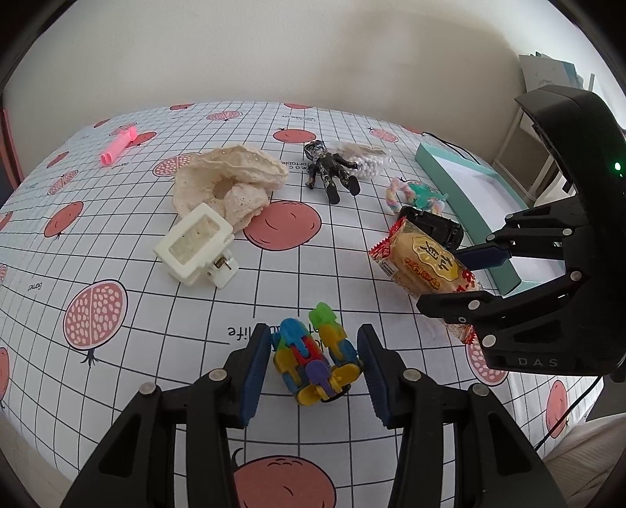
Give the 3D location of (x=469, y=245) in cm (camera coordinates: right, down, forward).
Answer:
(18.7, -2.8, 24.0)

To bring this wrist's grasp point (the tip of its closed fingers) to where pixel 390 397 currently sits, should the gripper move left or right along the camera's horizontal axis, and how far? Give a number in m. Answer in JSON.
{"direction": "right", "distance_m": 0.026}

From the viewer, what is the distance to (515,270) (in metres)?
0.179

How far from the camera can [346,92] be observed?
19.44 inches

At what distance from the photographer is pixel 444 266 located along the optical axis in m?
0.148

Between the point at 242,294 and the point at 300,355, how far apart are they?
0.081m

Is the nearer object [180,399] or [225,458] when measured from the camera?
[225,458]

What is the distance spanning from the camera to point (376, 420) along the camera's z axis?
120mm

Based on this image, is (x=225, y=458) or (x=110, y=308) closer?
(x=225, y=458)

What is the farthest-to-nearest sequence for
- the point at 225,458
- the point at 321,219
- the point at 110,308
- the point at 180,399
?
1. the point at 321,219
2. the point at 110,308
3. the point at 180,399
4. the point at 225,458

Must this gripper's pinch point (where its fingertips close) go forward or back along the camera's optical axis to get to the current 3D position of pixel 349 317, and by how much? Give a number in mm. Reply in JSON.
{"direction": "forward", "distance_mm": 32}

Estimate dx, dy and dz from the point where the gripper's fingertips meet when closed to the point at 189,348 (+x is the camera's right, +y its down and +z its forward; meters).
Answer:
(-0.076, 0.015, 0.000)

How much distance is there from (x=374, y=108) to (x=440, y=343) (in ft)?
2.007

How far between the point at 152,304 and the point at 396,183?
0.841ft

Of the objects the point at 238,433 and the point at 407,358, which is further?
the point at 407,358

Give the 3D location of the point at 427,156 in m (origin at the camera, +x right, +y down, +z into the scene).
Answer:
(0.188, -0.183, 0.329)

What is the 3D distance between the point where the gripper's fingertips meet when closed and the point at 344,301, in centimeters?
4.7

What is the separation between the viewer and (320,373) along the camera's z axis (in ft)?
0.302

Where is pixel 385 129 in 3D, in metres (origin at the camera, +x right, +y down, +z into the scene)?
(0.167, -0.318, 0.461)

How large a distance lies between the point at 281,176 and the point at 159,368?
0.177 m

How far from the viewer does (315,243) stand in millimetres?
201

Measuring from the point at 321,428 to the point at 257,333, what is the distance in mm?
69

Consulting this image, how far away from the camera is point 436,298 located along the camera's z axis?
137 millimetres

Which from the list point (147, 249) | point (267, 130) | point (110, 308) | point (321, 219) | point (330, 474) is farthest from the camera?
point (267, 130)

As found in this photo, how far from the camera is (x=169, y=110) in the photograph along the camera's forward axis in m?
0.414

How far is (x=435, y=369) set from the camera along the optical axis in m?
0.145

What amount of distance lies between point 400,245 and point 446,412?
0.117m
